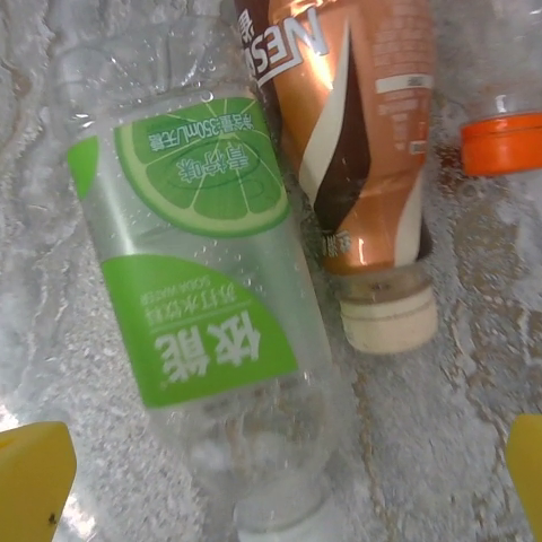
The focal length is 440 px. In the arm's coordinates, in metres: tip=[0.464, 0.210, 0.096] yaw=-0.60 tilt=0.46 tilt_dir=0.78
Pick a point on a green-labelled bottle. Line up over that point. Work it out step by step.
Green-labelled bottle: pixel (207, 340)
Where the gripper would land: (282, 407)
Error right in the picture ≈ -0.019 m
Error up in the picture ≈ 0.019 m
Picture right, in the arm's axes = (cos(yaw), sin(yaw)) = (cos(-0.60), sin(-0.60)) = (0.825, -0.565)
Picture up, in the arm's axes = (-sin(yaw), cos(yaw)) = (0.565, 0.825)
Move = error right × picture right + error up × picture up = -0.019 × (0.825, -0.565) + 0.019 × (0.565, 0.825) = (-0.005, 0.026) m
New position = tip + move = (0.464, 0.210) + (-0.005, 0.026) = (0.459, 0.236) m
Distance to move = √((-0.005)² + 0.026²) = 0.026 m
Lined up to begin with (within 0.02 m)? 0.026 ≥ 0.02, so no
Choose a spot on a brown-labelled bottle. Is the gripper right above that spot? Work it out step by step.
Brown-labelled bottle: pixel (358, 148)
Where the gripper would land: (282, 407)
Error right in the picture ≈ 0.022 m
Error up in the picture ≈ 0.070 m
Picture right, in the arm's axes = (cos(yaw), sin(yaw)) = (cos(-0.60), sin(-0.60)) = (0.825, -0.565)
Picture up, in the arm's axes = (-sin(yaw), cos(yaw)) = (0.565, 0.825)
Move = error right × picture right + error up × picture up = 0.022 × (0.825, -0.565) + 0.070 × (0.565, 0.825) = (0.058, 0.045) m
New position = tip + move = (0.464, 0.210) + (0.058, 0.045) = (0.522, 0.255) m
Distance to move = √(0.058² + 0.045²) = 0.073 m
Lined up (within 0.02 m)? 0.073 ≥ 0.02, so no
